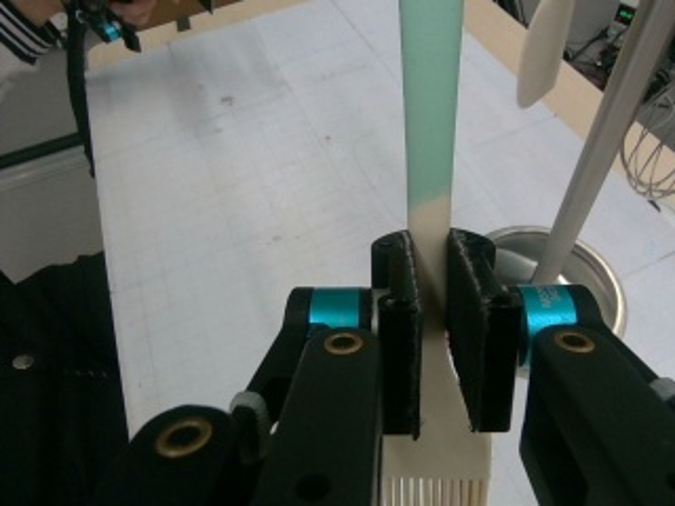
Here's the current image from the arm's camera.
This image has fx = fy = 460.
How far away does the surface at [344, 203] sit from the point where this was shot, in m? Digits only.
0.47
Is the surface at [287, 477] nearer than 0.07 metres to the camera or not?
yes
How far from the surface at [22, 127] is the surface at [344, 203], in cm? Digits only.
166
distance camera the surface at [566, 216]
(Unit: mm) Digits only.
286
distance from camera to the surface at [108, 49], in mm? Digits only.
715
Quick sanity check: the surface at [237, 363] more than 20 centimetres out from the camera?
yes
